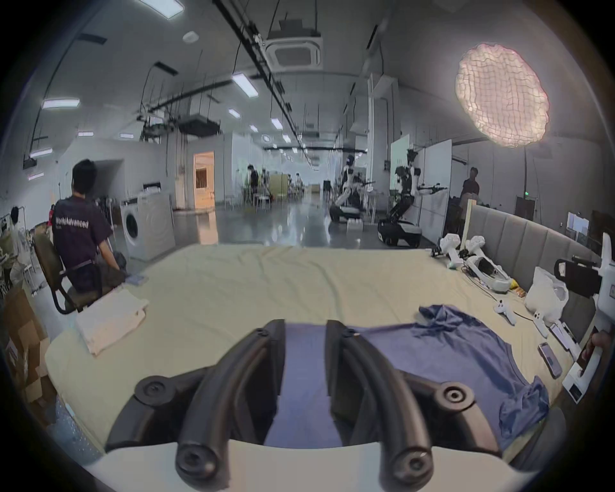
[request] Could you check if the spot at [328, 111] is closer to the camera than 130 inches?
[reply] no
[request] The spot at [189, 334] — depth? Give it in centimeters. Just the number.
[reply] 37.8
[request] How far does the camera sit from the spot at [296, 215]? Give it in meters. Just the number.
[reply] 4.785
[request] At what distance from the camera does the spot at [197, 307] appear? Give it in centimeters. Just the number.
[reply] 49.1
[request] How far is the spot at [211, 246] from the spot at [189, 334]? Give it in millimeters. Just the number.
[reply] 764
